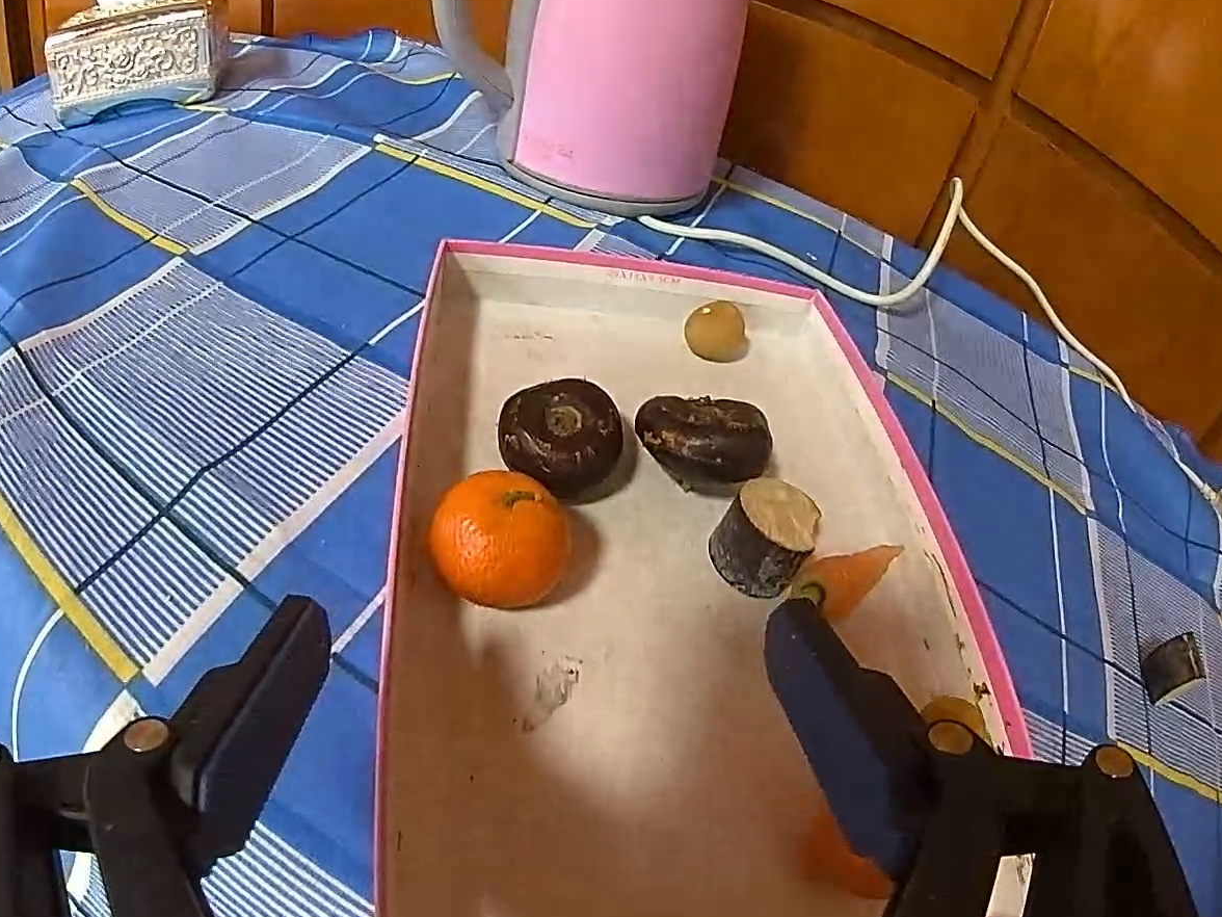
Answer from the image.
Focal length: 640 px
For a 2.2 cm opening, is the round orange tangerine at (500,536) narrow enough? Nope
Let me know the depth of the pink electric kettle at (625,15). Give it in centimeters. 29.1 cm
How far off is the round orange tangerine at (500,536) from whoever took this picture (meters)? 0.167 m
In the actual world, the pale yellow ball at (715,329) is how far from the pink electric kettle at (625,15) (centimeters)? 18.1 cm
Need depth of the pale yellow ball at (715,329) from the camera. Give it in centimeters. 27.8 cm
